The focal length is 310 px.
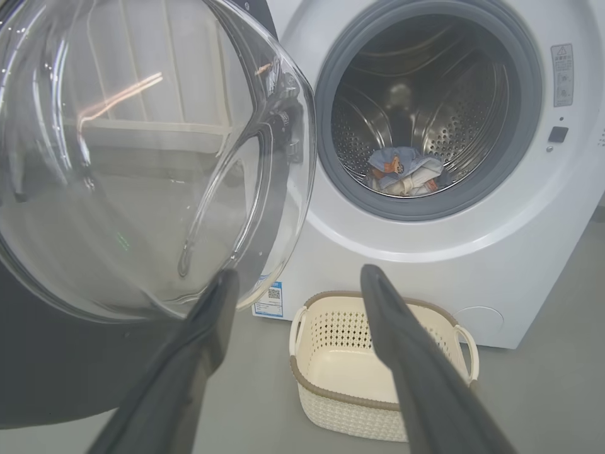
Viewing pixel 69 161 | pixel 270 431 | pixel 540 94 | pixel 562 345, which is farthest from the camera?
pixel 562 345

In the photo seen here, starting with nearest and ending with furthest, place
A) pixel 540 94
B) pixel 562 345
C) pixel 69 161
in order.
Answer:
pixel 69 161, pixel 540 94, pixel 562 345

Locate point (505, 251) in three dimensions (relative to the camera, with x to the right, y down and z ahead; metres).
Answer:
(0.340, 0.042, 0.504)

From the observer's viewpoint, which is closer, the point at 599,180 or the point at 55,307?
the point at 55,307

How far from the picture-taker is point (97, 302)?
0.216m

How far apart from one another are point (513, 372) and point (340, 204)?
47.1 cm

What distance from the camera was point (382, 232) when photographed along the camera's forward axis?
0.547 m

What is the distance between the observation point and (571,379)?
0.564m

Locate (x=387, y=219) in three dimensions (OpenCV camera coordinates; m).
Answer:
(0.150, -0.014, 0.535)

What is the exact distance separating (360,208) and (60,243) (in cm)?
42.9

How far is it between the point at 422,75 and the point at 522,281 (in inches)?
19.06

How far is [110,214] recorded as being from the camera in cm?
20.8

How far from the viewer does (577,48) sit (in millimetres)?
363

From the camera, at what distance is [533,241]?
0.485m

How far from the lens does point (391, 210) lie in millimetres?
528

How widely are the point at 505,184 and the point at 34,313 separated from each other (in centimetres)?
57.1

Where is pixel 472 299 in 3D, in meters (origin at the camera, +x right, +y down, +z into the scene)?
(0.314, 0.135, 0.562)

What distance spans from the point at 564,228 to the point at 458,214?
0.523ft

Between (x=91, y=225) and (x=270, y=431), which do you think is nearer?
(x=91, y=225)

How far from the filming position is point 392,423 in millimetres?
407

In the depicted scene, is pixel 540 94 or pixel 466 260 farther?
pixel 466 260

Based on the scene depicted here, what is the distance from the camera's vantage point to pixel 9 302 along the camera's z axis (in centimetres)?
17.0

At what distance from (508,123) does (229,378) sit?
2.087 ft
